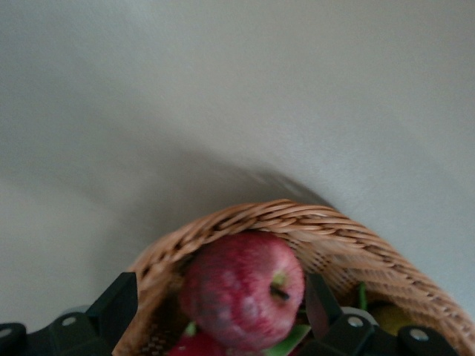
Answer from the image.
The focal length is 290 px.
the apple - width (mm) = 72
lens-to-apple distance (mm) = 165
